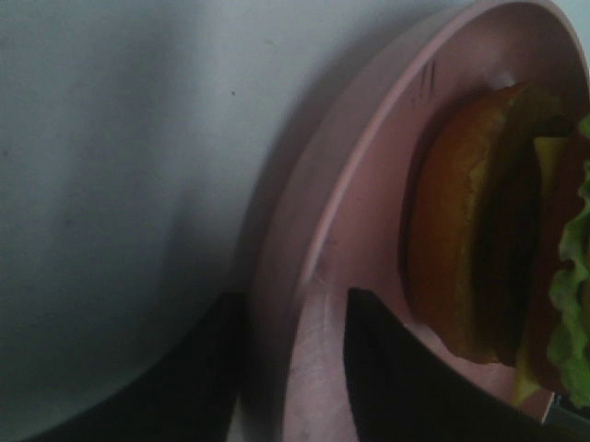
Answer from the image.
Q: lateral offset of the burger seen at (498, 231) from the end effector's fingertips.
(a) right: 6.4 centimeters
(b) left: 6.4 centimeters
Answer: (a) right: 6.4 centimeters
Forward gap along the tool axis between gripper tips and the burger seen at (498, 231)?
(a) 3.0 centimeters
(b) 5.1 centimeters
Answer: (a) 3.0 centimeters
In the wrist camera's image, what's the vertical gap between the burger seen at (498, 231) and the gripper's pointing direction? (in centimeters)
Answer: up: 1.2 centimeters
